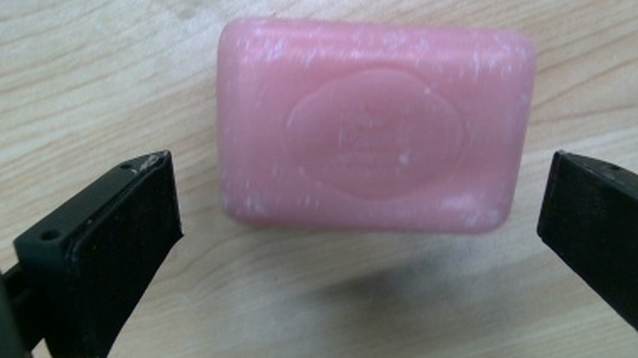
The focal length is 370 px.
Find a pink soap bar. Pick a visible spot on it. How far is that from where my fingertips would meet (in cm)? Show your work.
Where the fingertips would meet: at (351, 182), depth ≈ 11.4 cm
Pink soap bar: at (372, 111), depth ≈ 8.4 cm
Ahead = object depth - fingertip depth = 8.4 - 11.4 = -3.0 cm
Right of the fingertips ≈ 0.3 cm
Down from the fingertips ≈ -1.8 cm
Distance = sqrt(ahead^2 + right^2 + down^2) = sqrt((-3.0)^2 + 0.3^2 + (-1.8)^2) = 3.5 cm
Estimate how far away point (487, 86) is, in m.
0.083
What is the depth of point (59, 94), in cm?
11.5
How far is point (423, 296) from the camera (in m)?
0.126
